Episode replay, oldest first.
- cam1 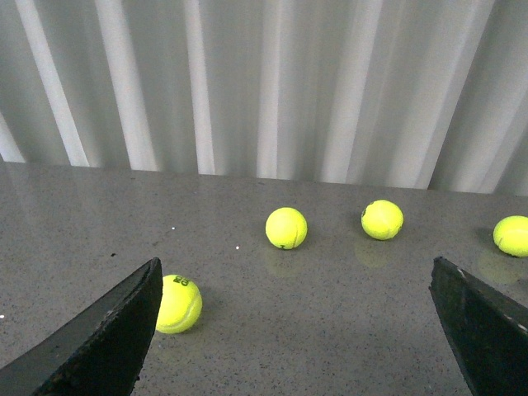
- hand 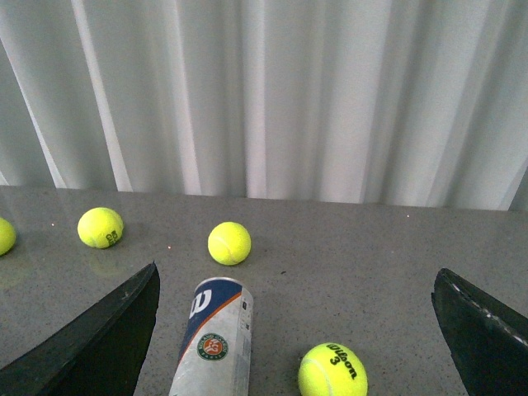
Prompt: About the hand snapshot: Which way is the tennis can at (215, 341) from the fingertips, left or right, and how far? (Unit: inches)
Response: 2.2in to the left.

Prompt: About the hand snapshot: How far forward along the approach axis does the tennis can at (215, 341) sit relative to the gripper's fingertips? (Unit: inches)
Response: 5.4in.

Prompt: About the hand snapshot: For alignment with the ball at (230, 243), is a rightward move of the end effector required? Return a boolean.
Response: False

